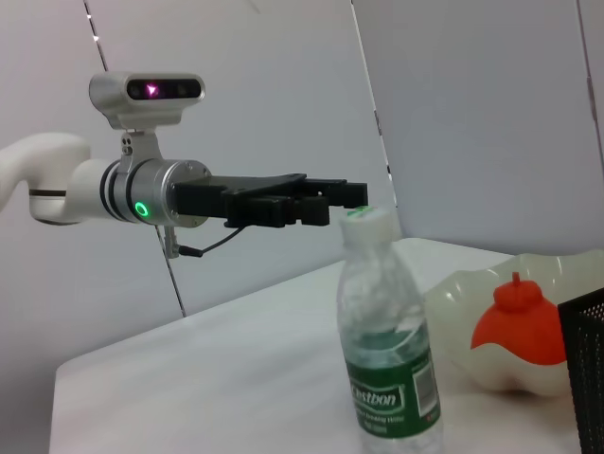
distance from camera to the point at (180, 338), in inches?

The camera is 30.7in from the point at (180, 338).

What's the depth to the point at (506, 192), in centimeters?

Depth: 75.8cm.

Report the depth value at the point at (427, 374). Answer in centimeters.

It's 39.0cm away.

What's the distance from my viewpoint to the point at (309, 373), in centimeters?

It's roughly 57.6cm from the lens.

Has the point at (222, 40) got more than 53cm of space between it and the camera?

yes

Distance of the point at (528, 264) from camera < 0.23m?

no

